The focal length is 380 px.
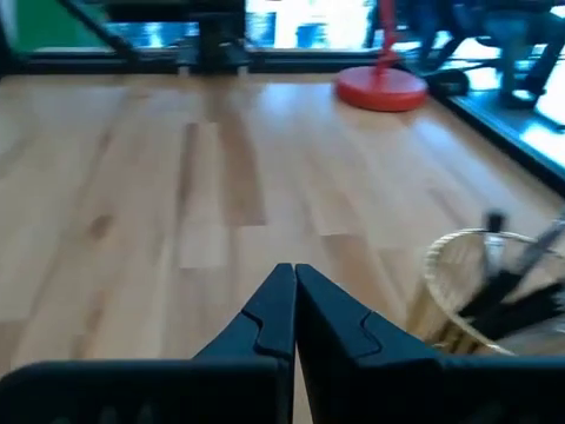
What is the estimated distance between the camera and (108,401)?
0.111 ft

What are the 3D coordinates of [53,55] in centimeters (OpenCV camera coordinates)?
(-42.2, -28.7, 67.5)

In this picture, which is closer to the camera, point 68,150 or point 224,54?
point 68,150

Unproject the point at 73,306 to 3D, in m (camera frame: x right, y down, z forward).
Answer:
(-0.151, 0.068, 0.266)

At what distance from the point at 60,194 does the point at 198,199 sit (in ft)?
0.46

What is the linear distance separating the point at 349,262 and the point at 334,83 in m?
0.41

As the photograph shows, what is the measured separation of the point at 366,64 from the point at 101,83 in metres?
0.49

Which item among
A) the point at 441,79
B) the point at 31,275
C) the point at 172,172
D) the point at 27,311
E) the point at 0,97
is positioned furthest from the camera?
the point at 441,79

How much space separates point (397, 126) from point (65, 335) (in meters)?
0.48

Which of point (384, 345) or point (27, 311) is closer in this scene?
point (384, 345)

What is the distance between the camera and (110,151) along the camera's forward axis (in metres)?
0.45

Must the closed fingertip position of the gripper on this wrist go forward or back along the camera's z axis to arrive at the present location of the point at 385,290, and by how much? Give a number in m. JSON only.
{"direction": "forward", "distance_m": 0.192}

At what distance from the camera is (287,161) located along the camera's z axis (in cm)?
45.3

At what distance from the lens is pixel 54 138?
0.47 metres

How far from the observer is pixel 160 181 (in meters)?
0.40

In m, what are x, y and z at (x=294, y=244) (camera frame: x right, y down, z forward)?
(0.011, 0.028, 0.337)

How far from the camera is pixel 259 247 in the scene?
1.086 ft

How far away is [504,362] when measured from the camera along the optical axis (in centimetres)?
3.6

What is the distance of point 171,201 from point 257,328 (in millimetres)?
327

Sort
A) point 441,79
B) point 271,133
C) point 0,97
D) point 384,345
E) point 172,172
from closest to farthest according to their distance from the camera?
point 384,345 → point 172,172 → point 271,133 → point 0,97 → point 441,79

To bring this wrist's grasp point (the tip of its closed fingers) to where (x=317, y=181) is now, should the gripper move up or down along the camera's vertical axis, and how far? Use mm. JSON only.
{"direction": "up", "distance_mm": 51}

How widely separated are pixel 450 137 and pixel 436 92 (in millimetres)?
159

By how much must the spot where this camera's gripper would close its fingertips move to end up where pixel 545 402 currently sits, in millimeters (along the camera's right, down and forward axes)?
(20, -1, -73)

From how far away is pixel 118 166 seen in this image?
0.42 meters

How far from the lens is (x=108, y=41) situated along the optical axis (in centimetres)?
65.5

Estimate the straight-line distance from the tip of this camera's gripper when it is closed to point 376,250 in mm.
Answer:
242
